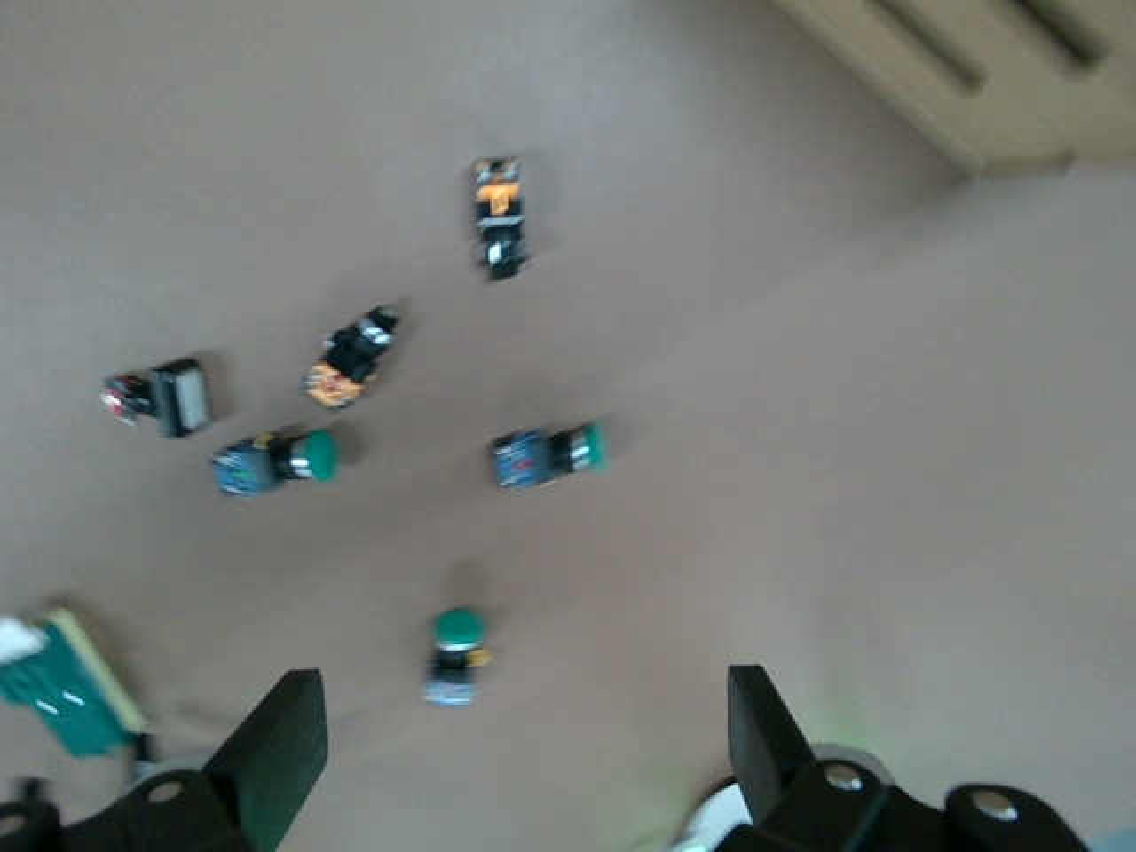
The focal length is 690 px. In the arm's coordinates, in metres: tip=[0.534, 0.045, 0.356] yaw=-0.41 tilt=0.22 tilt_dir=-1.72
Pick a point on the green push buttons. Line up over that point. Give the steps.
Green push buttons: at (458, 641)
Where the gripper would land: (523, 353)
Offset right in the image ≈ -0.059 m
Offset up in the image ≈ -0.225 m
Image right, in the arm's axes = (cos(yaw), sin(yaw)) = (cos(-0.41), sin(-0.41)) = (0.917, -0.399)
Image up, in the arm's axes = (-sin(yaw), cos(yaw)) = (0.399, 0.917)
Move = offset right * image right + offset up * image up = -0.059 * (0.917, -0.399) + (-0.225) * (0.399, 0.917) = (-0.144, -0.183) m
Target = tip + move = (0.534, 0.045) + (-0.144, -0.183) = (0.390, -0.138) m
Length of the move = sqrt((-0.144)^2 + (-0.183)^2) = 0.233 m
Lined up already (within 0.02 m)? 0.233 >= 0.02, so no
